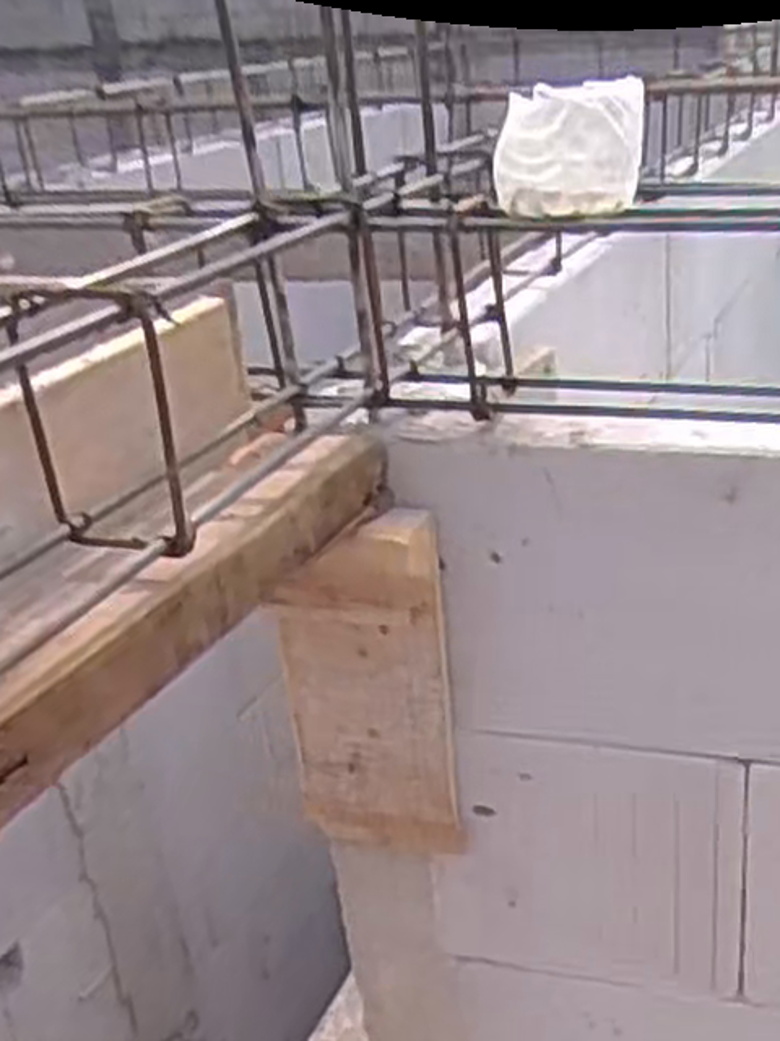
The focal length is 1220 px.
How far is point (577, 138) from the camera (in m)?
0.630
